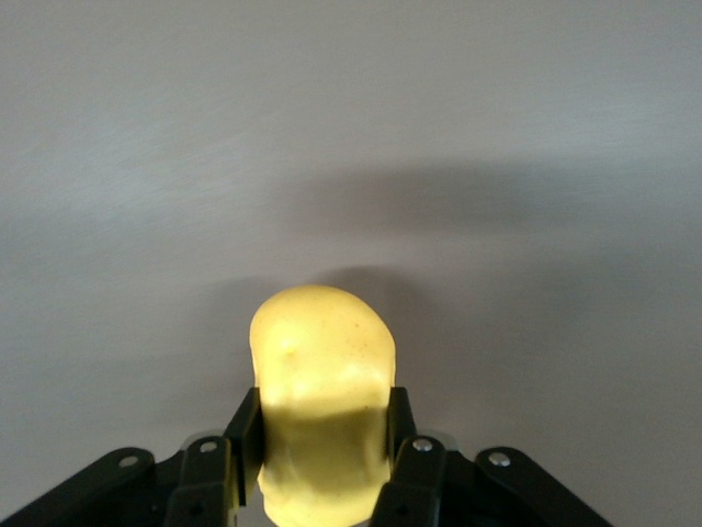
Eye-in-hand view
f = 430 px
If I'm looking through this camera, how far away is pixel [104, 494] in cm? -> About 10 centimeters.
Say the depth of the half-hidden potato at [321, 379]. [cm] -> About 14 centimeters.
Find out if pixel [314, 205] is farther than 40 centimeters from the camera -> Nope.
Pixel [634, 448] or pixel [228, 170], farther from camera? -> Pixel [634, 448].
farther from camera: pixel [126, 428] or pixel [547, 37]? -> Pixel [126, 428].
Depth to pixel [371, 159], please. [cm] -> About 20 centimeters.
